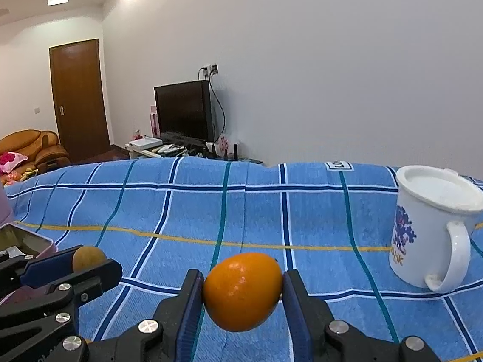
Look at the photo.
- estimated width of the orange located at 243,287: 0.04 m.
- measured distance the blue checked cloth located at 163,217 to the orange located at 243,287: 0.24 m.
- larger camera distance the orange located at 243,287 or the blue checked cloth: The blue checked cloth.
